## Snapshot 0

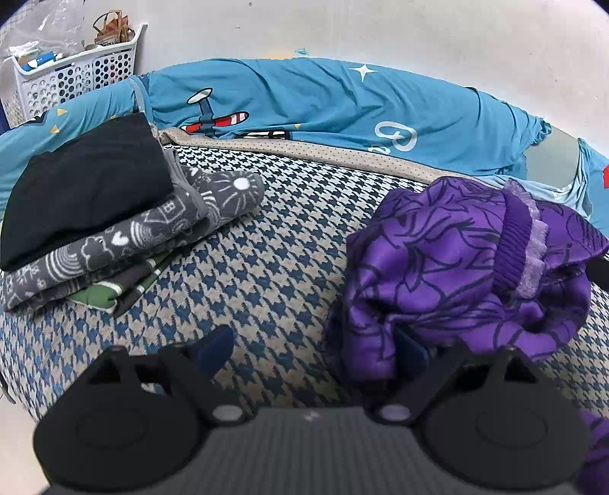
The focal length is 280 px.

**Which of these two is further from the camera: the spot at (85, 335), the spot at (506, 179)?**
the spot at (506, 179)

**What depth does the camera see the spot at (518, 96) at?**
375 mm

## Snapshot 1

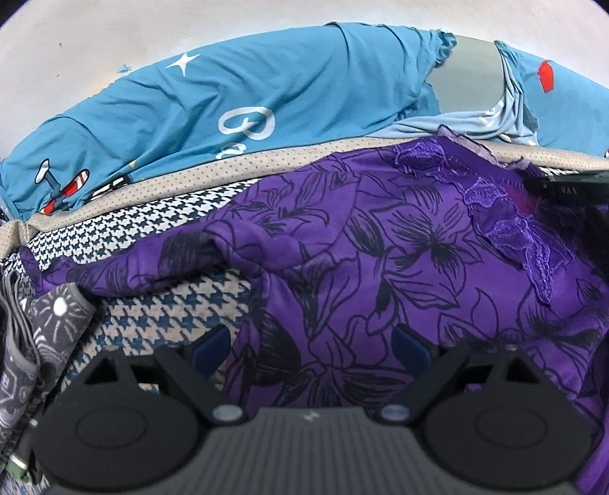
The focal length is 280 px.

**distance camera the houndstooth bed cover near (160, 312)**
223 mm

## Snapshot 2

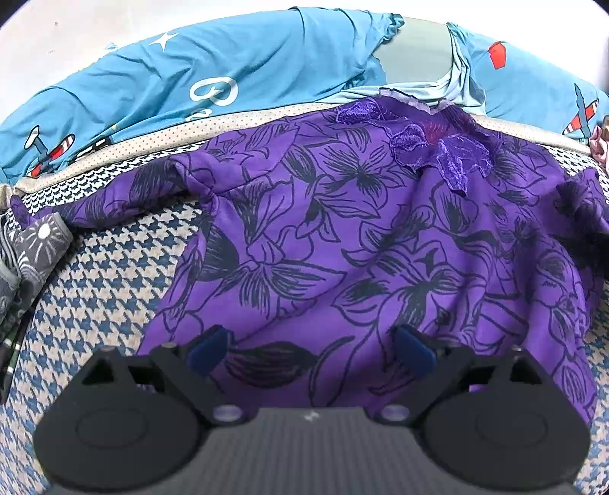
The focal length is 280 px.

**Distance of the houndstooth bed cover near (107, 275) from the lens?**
221 mm

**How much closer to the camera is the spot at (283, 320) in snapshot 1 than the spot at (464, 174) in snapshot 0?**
215 mm

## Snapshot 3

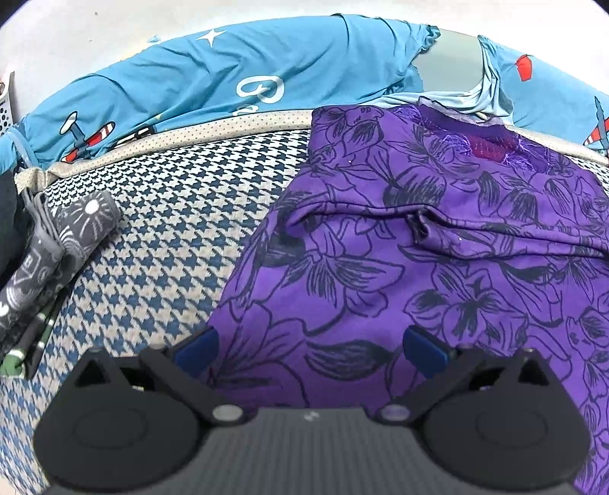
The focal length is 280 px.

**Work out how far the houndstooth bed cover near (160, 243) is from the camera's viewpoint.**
254 mm

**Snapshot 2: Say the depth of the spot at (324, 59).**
326 mm

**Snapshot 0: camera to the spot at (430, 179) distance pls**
415 mm

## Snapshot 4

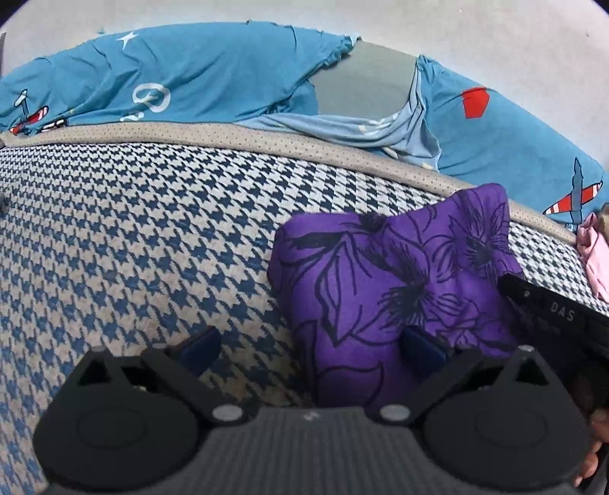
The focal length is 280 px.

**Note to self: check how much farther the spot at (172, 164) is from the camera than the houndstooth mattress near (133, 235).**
74 mm

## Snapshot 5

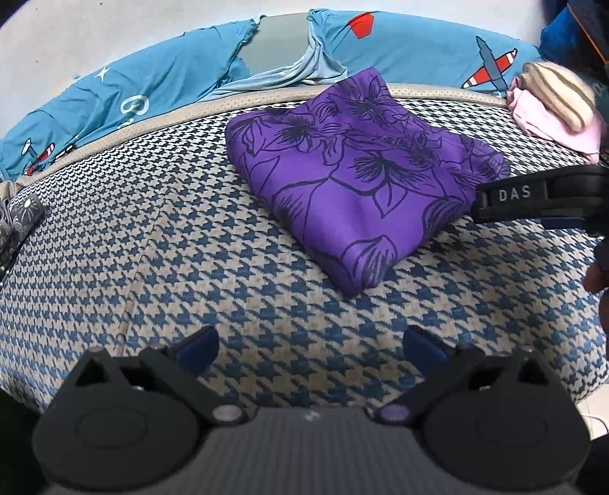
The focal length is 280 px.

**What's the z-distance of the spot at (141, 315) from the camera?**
222 mm

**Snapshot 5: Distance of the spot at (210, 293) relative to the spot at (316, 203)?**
118 mm

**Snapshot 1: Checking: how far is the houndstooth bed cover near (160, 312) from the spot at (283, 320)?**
117 mm

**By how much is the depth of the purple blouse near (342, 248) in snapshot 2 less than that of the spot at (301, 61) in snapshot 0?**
208 mm

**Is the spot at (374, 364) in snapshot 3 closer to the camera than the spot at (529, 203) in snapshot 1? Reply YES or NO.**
YES

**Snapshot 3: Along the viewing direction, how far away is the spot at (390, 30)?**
315 mm

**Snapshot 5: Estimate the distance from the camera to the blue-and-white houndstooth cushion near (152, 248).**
269 mm

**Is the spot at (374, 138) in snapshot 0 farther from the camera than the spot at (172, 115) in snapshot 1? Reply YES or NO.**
YES

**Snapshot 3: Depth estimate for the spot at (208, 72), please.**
341 mm

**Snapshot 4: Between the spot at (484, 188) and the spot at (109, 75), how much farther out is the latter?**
63 mm

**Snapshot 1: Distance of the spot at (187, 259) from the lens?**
195 mm

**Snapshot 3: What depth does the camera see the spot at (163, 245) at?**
253 mm

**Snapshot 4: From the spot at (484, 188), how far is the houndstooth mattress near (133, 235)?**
334 mm

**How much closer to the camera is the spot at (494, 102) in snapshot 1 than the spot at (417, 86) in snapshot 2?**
54 mm

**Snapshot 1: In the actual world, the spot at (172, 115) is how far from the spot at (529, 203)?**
438 mm

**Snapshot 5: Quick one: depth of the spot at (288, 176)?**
227 mm

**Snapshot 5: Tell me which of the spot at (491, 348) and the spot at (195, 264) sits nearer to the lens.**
the spot at (491, 348)

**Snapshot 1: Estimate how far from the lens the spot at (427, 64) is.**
270 mm

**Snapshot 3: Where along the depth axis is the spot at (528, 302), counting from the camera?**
183 mm

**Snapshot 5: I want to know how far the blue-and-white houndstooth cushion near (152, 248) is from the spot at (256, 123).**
175 mm

